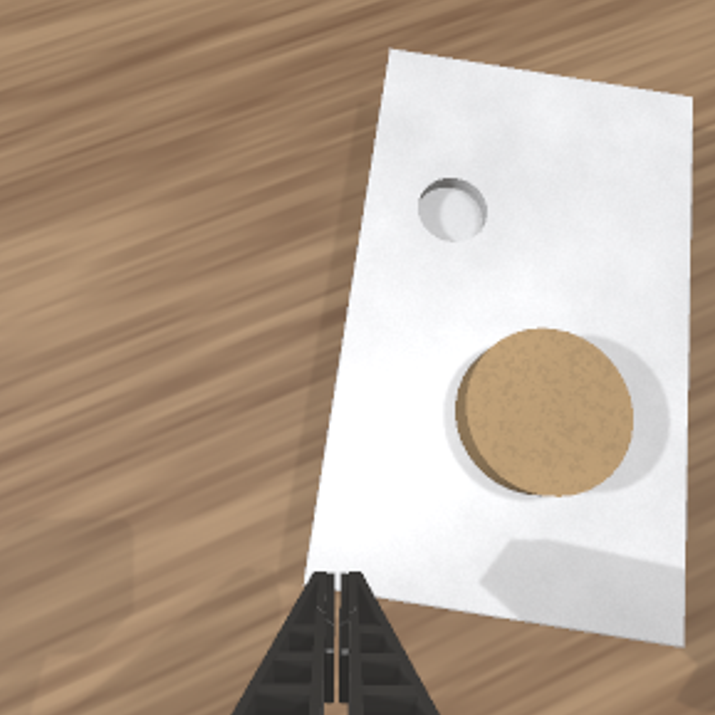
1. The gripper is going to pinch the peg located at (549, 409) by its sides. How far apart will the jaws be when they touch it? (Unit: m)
0.043
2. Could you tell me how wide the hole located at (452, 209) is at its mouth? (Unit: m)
0.021
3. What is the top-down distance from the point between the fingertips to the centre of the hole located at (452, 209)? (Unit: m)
0.107
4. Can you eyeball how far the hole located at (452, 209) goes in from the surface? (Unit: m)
0.006
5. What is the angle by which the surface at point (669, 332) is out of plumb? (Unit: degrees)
90
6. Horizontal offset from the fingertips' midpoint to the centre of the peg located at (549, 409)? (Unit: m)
0.068
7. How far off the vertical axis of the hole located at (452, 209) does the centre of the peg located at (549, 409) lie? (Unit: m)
0.064
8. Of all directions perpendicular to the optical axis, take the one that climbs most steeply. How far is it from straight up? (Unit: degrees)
77
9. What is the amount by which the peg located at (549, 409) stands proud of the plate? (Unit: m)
0.012
